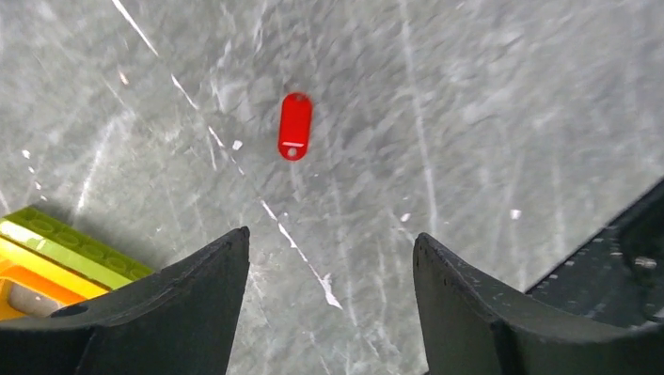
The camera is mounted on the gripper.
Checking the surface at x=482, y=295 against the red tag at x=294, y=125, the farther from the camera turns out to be the red tag at x=294, y=125.
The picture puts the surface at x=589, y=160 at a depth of 36.7cm.
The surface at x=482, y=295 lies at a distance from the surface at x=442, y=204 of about 25.8cm.
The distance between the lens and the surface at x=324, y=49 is 29.3cm.
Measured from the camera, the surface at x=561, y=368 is 4.8cm away.
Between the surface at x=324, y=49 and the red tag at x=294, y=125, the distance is 5.9cm.
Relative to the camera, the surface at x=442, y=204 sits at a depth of 33.6cm.
